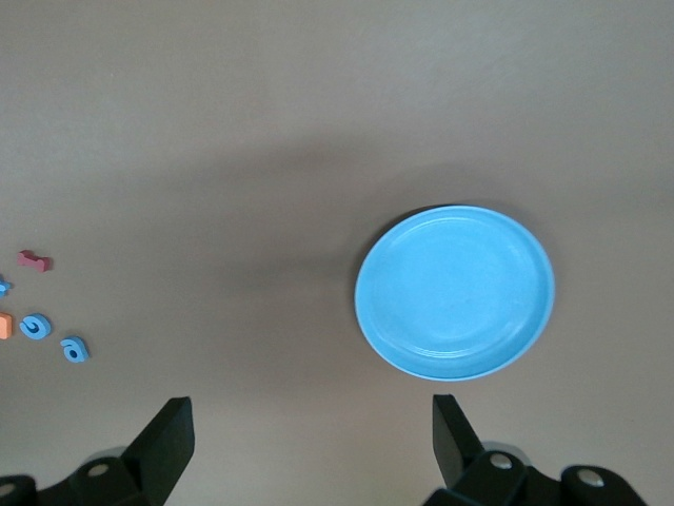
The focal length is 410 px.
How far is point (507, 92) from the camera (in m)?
0.365
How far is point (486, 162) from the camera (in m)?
0.388
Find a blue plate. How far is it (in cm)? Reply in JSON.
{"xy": [455, 285], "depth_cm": 42.8}
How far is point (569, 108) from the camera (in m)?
0.366
